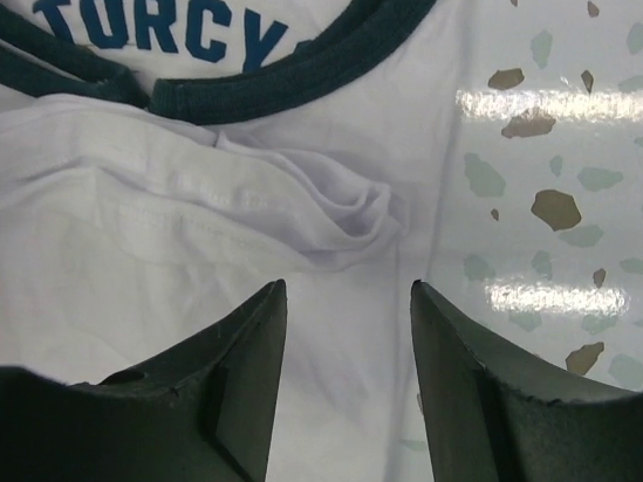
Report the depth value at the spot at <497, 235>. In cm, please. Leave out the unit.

19.6

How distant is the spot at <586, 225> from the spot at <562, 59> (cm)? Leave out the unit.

6.9

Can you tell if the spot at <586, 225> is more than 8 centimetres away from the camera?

yes

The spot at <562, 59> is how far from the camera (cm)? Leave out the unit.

17.5

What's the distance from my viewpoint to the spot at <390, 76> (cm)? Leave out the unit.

19.1

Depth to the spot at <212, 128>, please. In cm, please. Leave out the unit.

21.1

